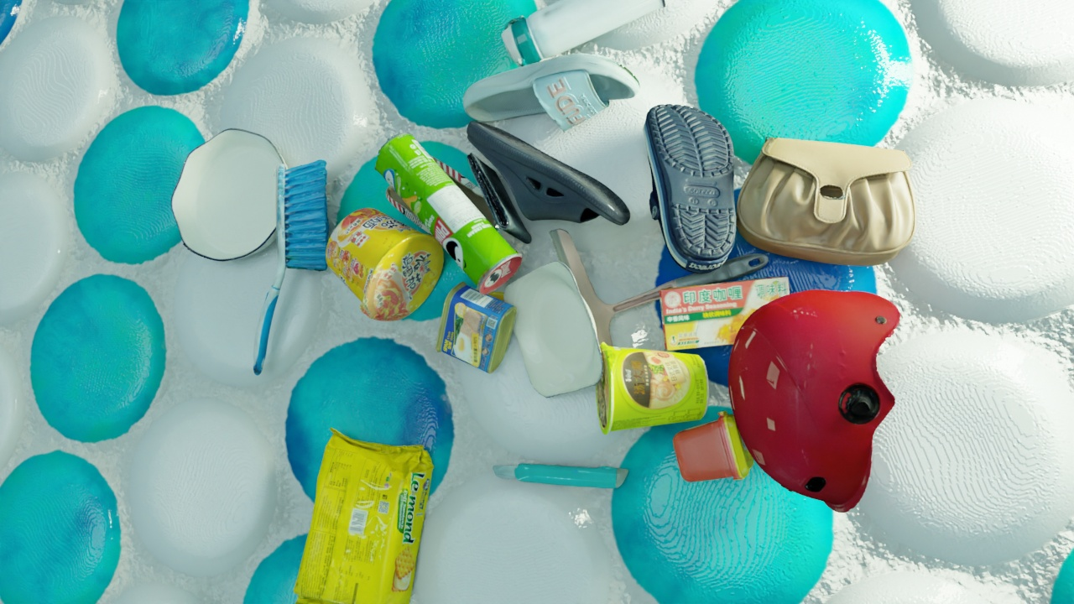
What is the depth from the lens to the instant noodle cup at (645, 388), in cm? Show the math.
Edges: (596, 387), (708, 387)
True size across the line of sight ~ 13.6 cm
Size in the image = 708 - 596 = 112 px
Focal length ~ 770 px
Depth = focal length * true size / size in the image = 770 * 13.6 / 112 = 93.5 cm
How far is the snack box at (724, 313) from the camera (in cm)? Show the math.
Edges: (660, 308), (790, 293)
True size across the line of sight ~ 16.2 cm
Size in the image = sqrt((790 - 660)**2 + (308 - 293)**2) = 131 px
Depth = focal length * true size / size in the image = 770 * 16.2 / 131 = 95.2 cm
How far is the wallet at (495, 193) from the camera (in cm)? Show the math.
Edges: (471, 153), (517, 239)
True size across the line of sight ~ 13.1 cm
Size in the image = sqrt((517 - 471)**2 + (239 - 153)**2) = 98 px
Depth = focal length * true size / size in the image = 770 * 13.1 / 98 = 102.9 cm
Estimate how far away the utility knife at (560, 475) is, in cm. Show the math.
Edges: (494, 472), (625, 478)
True size across the line of sight ~ 17.3 cm
Size in the image = sqrt((625 - 494)**2 + (478 - 472)**2) = 131 px
Depth = focal length * true size / size in the image = 770 * 17.3 / 131 = 101.7 cm
